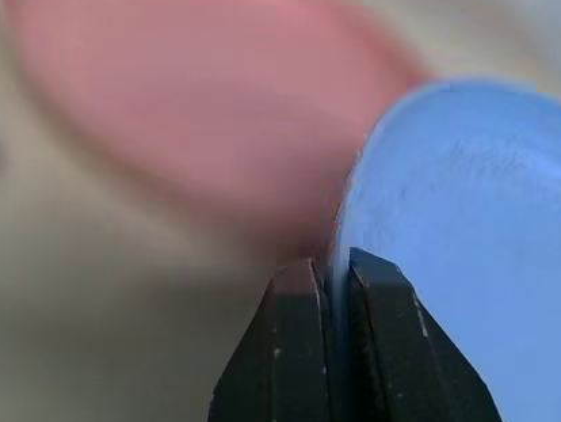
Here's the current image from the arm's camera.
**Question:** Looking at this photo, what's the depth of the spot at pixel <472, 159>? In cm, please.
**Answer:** The spot at pixel <472, 159> sits about 16.6 cm away.

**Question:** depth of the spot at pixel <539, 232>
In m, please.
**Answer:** Around 0.172 m.

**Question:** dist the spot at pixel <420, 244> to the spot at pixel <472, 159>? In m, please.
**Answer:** The distance is about 0.044 m.

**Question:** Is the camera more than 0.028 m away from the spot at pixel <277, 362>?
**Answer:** yes

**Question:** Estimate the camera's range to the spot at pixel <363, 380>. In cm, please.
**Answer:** I'd estimate 6.7 cm.

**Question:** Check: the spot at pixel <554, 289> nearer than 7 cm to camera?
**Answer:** no

